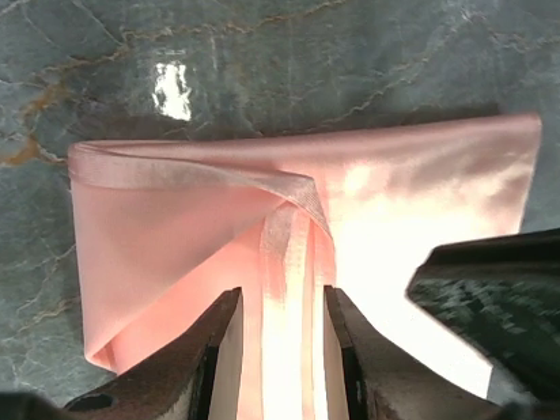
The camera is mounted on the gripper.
- How far is pixel 200,301 from where the picture was taken?
a. 18.1 cm
b. 28.5 cm
c. 45.0 cm
d. 11.5 cm
- a
- Estimate depth: pixel 341,337.
a. 10.9 cm
b. 5.5 cm
- a
- Pixel 8,223 — depth?
a. 27.9 cm
b. 15.2 cm
c. 94.0 cm
d. 51.2 cm
- b
- does pixel 324,30 sit closer to the lens than pixel 533,275 does
a. Yes
b. No
- b
- Can you tell how far pixel 306,0 is from the camera?
a. 16.6 cm
b. 31.4 cm
- a
